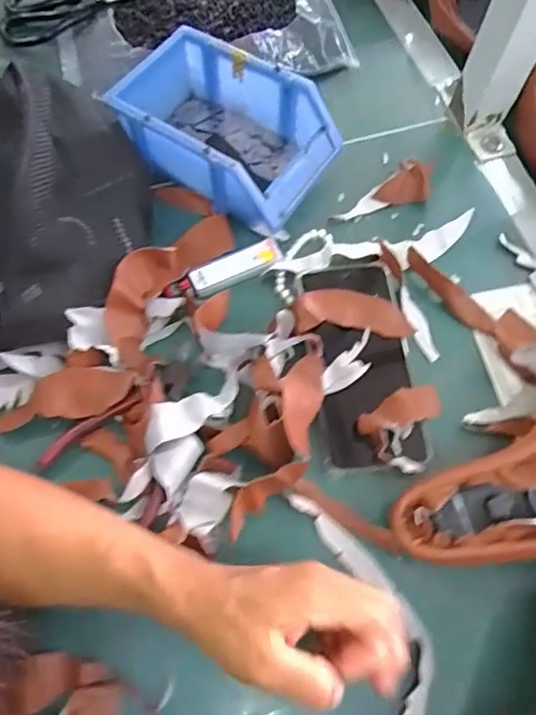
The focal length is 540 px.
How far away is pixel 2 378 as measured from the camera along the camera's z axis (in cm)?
41.6

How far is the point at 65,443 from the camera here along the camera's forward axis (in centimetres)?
39.3

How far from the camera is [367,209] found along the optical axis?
49.4 cm

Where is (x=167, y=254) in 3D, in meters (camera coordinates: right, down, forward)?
(-0.080, -0.081, 0.419)

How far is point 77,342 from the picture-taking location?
405 mm

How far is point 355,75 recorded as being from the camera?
2.280ft

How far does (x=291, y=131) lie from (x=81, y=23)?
0.302m

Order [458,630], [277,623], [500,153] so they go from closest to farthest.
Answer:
[277,623], [458,630], [500,153]

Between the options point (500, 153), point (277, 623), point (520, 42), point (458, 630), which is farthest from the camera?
point (500, 153)

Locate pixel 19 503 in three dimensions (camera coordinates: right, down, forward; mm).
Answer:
(-154, 90, 332)

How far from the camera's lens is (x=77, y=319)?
415mm

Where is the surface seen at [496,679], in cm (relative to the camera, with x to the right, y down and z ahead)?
(14.7, 20.9, 36.7)

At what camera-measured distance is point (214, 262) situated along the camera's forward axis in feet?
1.495

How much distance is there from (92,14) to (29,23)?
0.072 m

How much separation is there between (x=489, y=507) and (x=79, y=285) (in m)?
0.337

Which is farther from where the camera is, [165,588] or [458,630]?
[458,630]

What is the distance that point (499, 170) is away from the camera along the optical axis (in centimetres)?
53.5

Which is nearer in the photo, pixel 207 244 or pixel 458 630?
pixel 458 630

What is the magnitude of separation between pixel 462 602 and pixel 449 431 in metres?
0.125

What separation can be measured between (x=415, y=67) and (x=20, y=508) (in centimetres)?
66.0

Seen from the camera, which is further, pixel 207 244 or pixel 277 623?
pixel 207 244

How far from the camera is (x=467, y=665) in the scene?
1.231 ft

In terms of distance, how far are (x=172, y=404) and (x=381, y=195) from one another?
271mm
